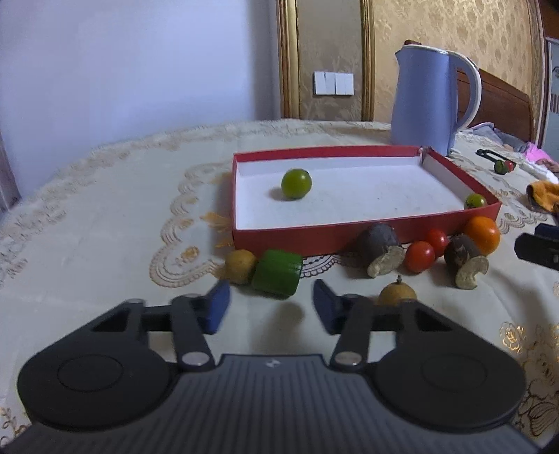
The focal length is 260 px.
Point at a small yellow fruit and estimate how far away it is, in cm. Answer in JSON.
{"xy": [239, 266], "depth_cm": 18.6}
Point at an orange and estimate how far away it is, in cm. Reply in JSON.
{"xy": [482, 235], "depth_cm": 19.1}
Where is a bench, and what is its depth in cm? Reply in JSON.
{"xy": [104, 217], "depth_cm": 29.2}
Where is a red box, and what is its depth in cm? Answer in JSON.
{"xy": [314, 239], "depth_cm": 20.7}
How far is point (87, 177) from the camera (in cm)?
42.7
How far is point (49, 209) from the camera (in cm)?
32.3
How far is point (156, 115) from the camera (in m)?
0.849
